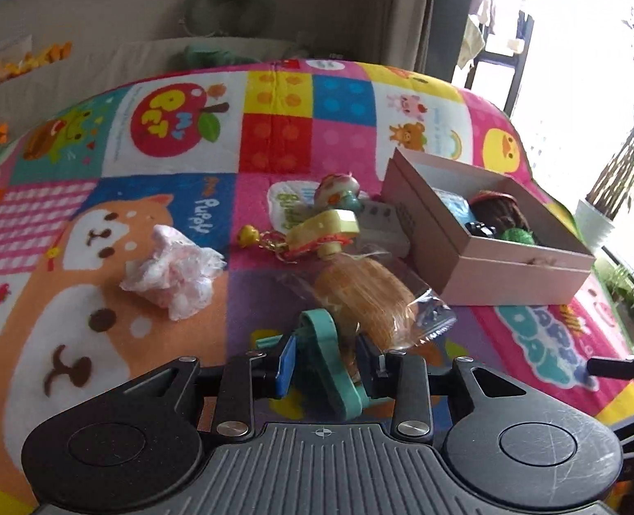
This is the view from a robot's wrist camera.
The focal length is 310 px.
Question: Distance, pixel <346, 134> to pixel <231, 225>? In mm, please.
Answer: roughly 238 mm

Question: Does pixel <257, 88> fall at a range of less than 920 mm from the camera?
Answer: Yes

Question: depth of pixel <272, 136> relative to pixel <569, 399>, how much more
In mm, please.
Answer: Pixel <272, 136> is farther by 230 mm.

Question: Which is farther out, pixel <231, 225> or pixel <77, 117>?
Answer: The farther one is pixel <77, 117>.

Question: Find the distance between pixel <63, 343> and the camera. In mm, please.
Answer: Its depth is about 150 mm.

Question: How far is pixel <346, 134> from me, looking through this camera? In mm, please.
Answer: It's 424 mm away.

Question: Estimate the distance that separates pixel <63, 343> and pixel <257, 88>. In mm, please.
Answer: Roughly 399 mm.

